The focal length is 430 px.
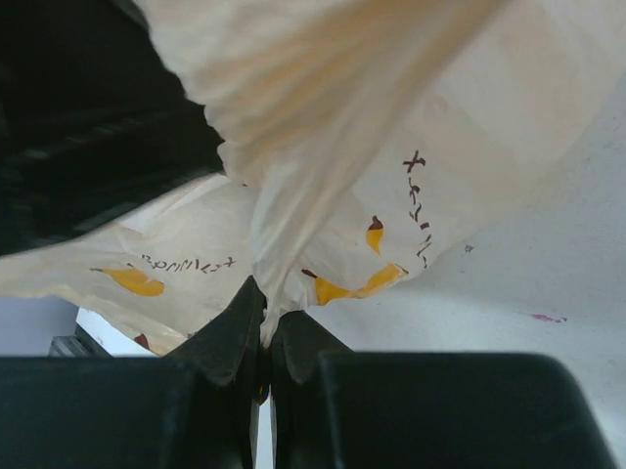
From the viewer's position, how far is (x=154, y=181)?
0.391 ft

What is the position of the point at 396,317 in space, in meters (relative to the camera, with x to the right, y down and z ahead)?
(0.054, 0.054, 0.286)

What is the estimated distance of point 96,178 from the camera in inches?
4.19

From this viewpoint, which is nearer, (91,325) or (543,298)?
(543,298)

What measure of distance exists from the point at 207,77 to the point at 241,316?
6.4 centimetres

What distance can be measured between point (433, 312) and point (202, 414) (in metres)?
0.249

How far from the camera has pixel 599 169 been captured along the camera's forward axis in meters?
0.233

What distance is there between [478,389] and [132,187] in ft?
0.348

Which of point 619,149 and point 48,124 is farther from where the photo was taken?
point 619,149

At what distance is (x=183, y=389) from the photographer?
3.1cm

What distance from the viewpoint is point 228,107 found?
119 mm

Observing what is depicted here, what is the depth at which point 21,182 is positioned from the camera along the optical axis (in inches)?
3.64

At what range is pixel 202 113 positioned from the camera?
12.3 cm

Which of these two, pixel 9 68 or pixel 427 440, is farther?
pixel 9 68

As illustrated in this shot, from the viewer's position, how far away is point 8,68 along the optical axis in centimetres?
8.5

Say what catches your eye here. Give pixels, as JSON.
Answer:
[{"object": "bag", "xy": [372, 117]}]

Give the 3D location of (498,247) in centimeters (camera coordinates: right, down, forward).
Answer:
(10.7, 0.8, 25.6)

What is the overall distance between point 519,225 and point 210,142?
0.193 m
